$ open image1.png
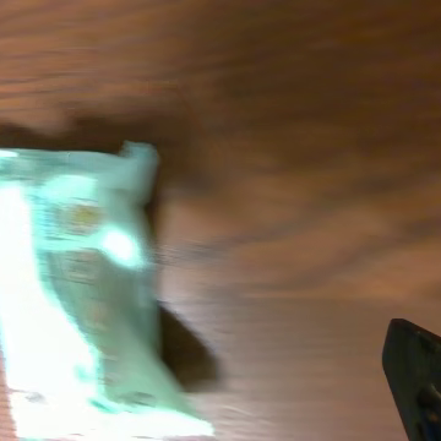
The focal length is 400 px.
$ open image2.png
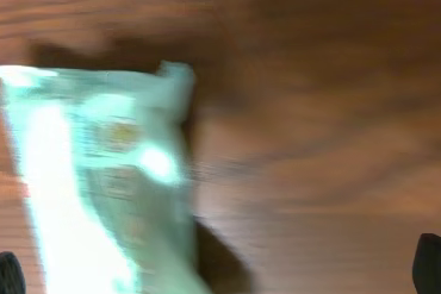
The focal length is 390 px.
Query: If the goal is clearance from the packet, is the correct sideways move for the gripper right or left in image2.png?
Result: Right.
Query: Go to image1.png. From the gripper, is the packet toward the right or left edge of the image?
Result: Left.
